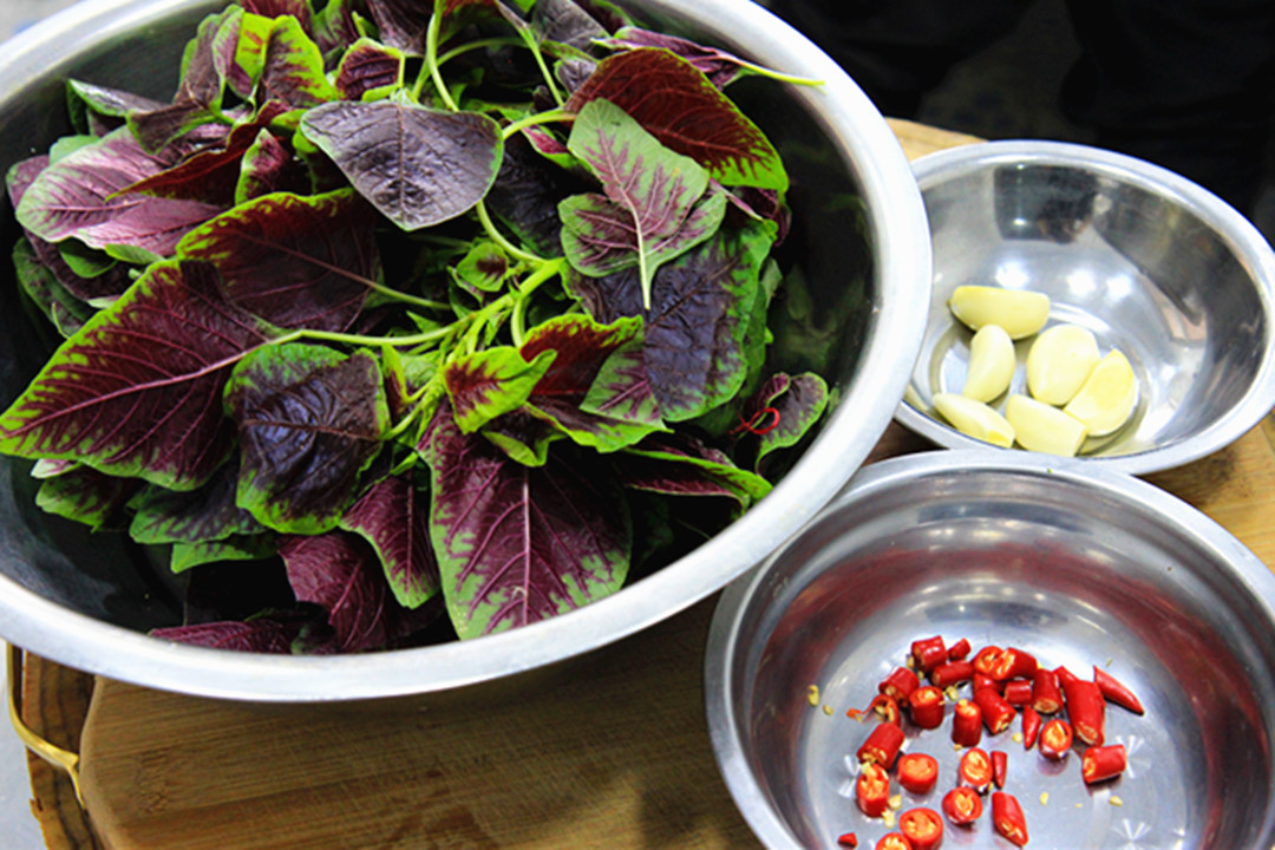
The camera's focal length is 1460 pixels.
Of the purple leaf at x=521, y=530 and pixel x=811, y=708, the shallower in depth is the purple leaf at x=521, y=530.
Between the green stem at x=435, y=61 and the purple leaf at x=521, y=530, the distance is thirteen centimetres.
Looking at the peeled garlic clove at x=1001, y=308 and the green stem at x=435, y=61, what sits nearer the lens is the green stem.
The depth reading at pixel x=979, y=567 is forty-five centimetres.
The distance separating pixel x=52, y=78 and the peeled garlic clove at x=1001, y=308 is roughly thirty-two centimetres.
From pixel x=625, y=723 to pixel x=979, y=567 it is twelve centimetres.
